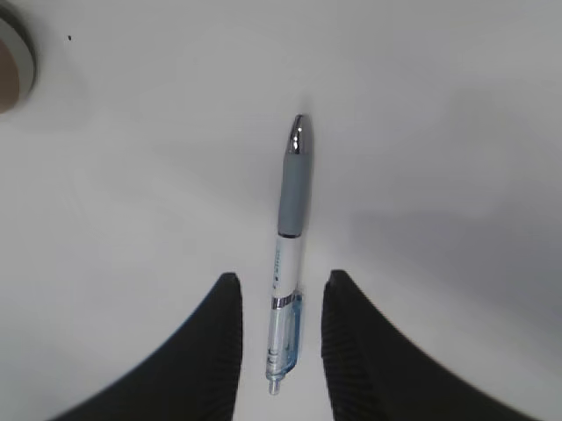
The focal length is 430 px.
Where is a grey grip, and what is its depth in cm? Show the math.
Pixel: (295, 190)
Edge pixels: (290, 235), (299, 154)
Size in pixels = √((299 − 290)² + (235 − 154)²) = 81 px
Real size ≈ 3.8 cm
Depth = focal length × real size / size in pixels = 430 × 3.8 / 81 = 20.2 cm
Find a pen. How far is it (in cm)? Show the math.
Pixel: (284, 320)
Edge pixels: (276, 253), (300, 255)
Size in pixels = √((300 − 276)² + (255 − 253)²) = 24 px
Real size ≈ 1.2 cm
Depth = focal length × real size / size in pixels = 430 × 1.2 / 24 = 21.5 cm
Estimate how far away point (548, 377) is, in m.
0.198
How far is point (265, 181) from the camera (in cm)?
20.3
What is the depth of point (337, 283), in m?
0.108
